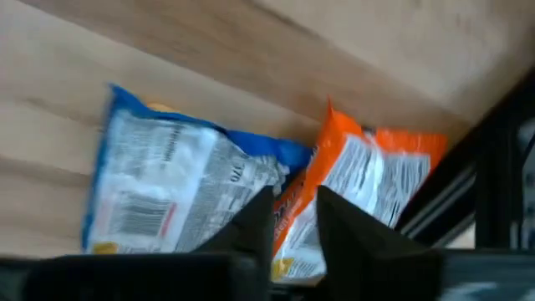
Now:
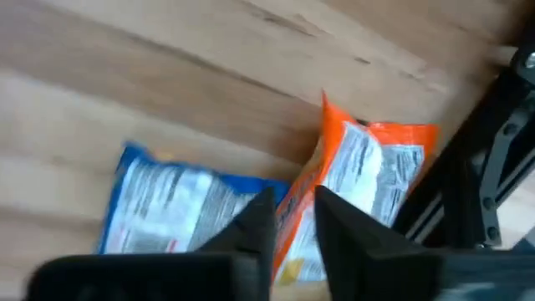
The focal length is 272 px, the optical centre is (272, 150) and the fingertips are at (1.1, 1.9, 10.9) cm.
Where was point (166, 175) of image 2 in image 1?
[163, 129]
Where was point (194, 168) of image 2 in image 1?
[195, 122]
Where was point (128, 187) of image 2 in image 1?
[118, 142]
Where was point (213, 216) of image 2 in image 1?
[218, 179]
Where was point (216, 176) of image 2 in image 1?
[223, 134]
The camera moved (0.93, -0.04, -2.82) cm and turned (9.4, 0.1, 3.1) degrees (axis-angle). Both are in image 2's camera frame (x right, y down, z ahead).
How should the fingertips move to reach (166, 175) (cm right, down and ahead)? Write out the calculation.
In image 1: (163, 129)
Lens distortion: small
Corrected for the turn = (163, 129) rotated by (-9.4, -0.1, -3.1) degrees = (162, 180)
Disparity in y = 180 - 175 = 5 px, too small to triangulate
Depth by eye ≈ 15.4 cm
Right of the camera = (x - centre x) × depth / focal length = (166 - 272) × 15.4 / 272 = -6.0 cm
Down from the camera = (y - centre y) × depth / focal length = (175 - 150) × 15.4 / 272 = 1.4 cm
Offset = (right, down, depth) - fingertips = (-6.0, 1.4, 15.4) - (1.1, 1.9, 10.9) = (-7.1, -0.5, 4.5) cm
Is that point where the fingertips would close? no
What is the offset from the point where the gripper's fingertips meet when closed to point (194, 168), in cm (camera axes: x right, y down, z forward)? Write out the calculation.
In image 1: (195, 122)
Lens distortion: small
Corrected for the turn = (195, 122) rotated by (-9.4, -0.1, -3.1) degrees = (194, 171)
Disparity in y = 171 - 168 = 3 px, too small to triangulate
Depth by eye ≈ 16.1 cm
Right of the camera = (x - centre x) × depth / focal length = (194 - 272) × 16.1 / 272 = -4.6 cm
Down from the camera = (y - centre y) × depth / focal length = (168 - 150) × 16.1 / 272 = 1.1 cm
Offset = (right, down, depth) - fingertips = (-4.6, 1.1, 16.1) - (1.1, 1.9, 10.9) = (-5.7, -0.8, 5.2) cm
Is that point where the fingertips would close? no
